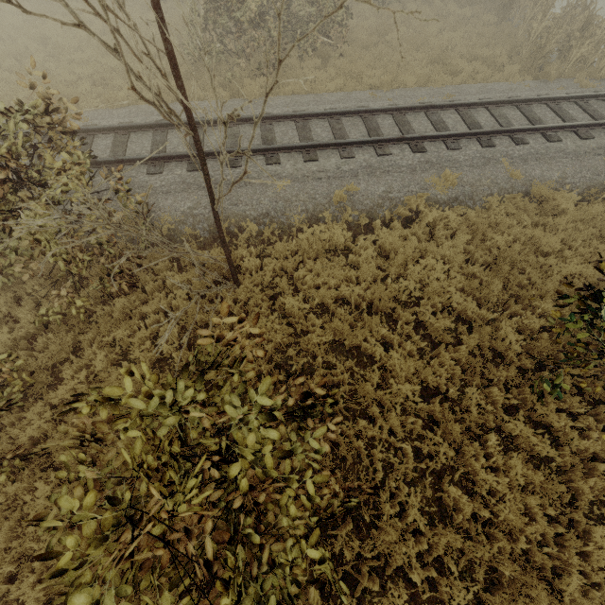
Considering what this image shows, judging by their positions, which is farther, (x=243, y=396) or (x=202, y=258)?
(x=202, y=258)

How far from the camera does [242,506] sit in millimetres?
2826

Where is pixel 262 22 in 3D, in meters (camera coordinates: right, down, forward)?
(-1.46, -10.21, 11.02)

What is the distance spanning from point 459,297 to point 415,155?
452cm

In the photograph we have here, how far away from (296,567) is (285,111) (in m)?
10.8

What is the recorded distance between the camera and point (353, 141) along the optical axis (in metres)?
8.38

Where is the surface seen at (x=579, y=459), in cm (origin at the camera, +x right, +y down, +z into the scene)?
(486, 276, 530)

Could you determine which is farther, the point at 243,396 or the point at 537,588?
the point at 537,588

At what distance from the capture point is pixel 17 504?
4758mm

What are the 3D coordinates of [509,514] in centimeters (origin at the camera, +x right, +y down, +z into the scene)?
(314, 322, 459)

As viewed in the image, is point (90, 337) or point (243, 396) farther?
point (90, 337)

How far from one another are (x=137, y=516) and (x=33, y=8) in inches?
902

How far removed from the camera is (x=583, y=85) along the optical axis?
1077 centimetres

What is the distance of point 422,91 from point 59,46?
14067mm

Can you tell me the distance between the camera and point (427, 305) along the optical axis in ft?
22.0

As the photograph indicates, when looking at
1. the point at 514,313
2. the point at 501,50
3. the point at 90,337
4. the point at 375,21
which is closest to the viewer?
the point at 90,337

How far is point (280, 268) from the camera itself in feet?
23.5

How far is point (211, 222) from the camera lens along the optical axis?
24.6 feet

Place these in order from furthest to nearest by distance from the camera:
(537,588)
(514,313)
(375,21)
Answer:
(375,21)
(514,313)
(537,588)

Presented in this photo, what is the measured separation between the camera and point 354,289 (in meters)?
6.42

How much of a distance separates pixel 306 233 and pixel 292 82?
7486mm

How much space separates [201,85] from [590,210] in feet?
42.0

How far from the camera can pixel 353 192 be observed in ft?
25.9
